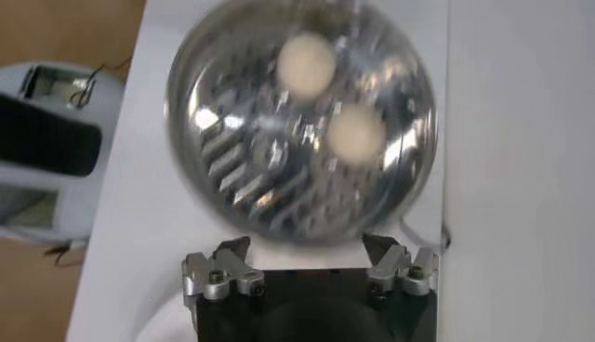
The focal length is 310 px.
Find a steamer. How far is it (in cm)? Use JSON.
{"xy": [214, 177], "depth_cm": 36.8}
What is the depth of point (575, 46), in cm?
67.5
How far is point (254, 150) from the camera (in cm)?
38.3
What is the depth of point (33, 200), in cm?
100.3
